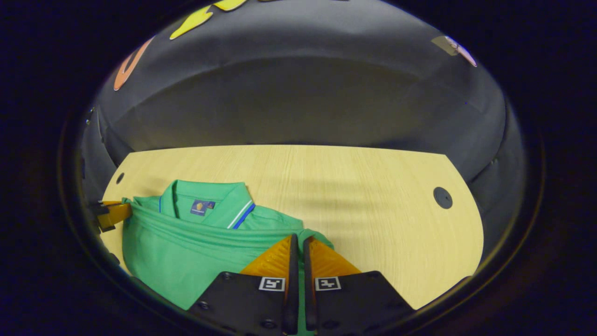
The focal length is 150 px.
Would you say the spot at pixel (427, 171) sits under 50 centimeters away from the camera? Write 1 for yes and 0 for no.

1

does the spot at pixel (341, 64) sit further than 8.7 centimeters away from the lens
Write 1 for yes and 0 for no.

1

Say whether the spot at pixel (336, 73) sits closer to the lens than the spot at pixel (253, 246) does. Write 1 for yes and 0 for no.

0

